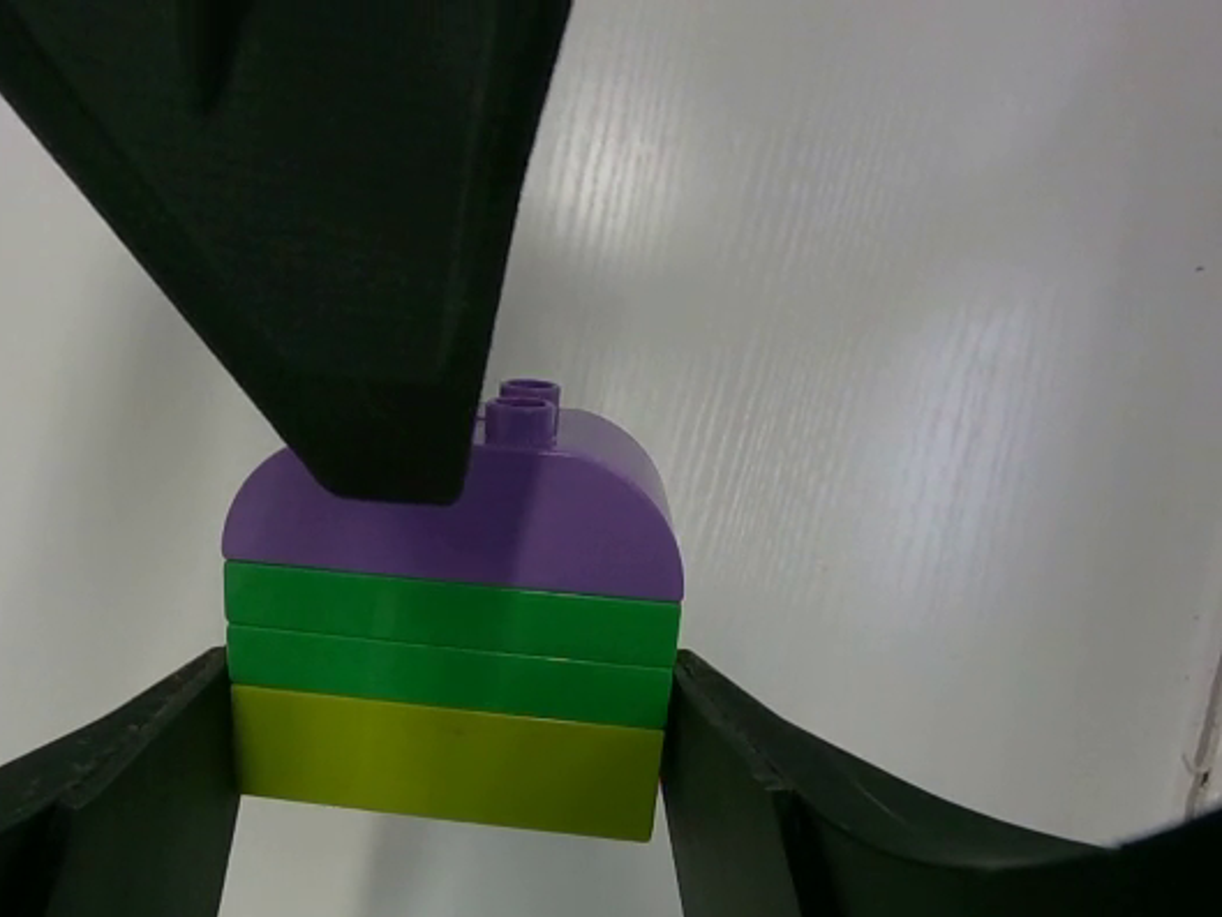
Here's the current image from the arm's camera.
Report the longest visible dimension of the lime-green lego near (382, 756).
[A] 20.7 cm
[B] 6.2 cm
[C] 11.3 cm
B

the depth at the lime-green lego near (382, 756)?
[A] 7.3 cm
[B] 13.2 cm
B

